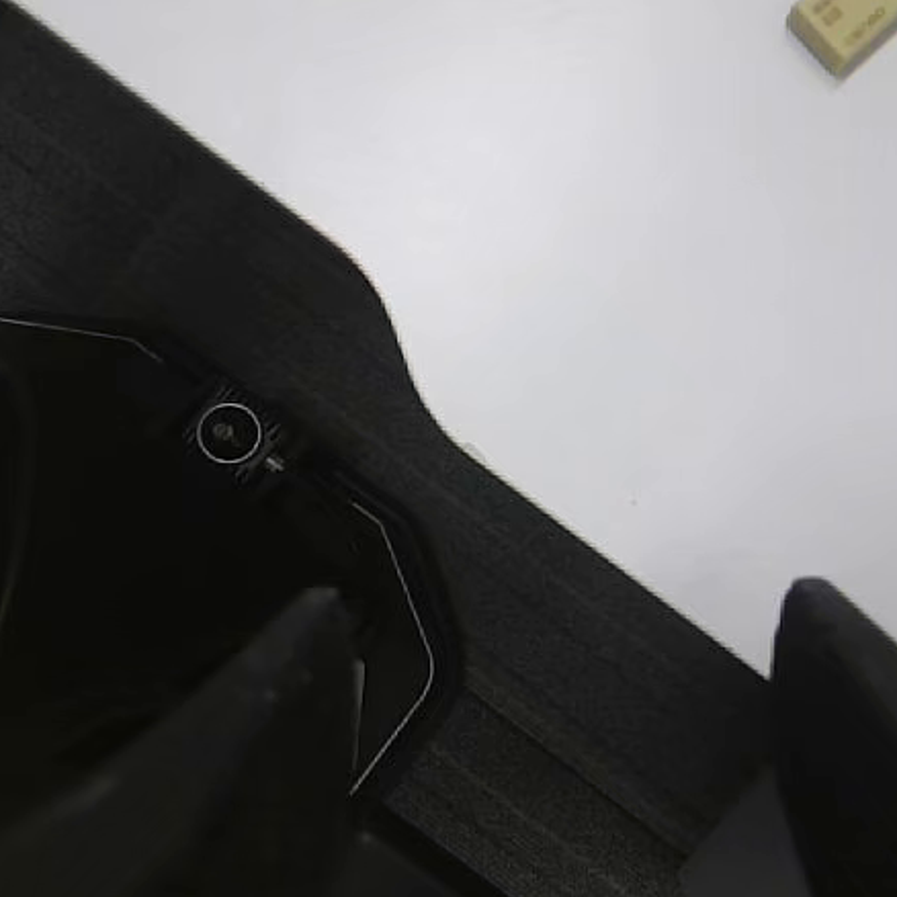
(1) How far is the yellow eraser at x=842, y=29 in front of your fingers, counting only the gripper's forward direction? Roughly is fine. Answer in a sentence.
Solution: The remaining forward travel before the fingers are even with the yellow eraser at x=842, y=29 is 0.20 meters.
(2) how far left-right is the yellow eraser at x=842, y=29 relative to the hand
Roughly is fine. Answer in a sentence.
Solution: In the left-right direction, the yellow eraser at x=842, y=29 is displaced from the claw by 0.08 meters right.
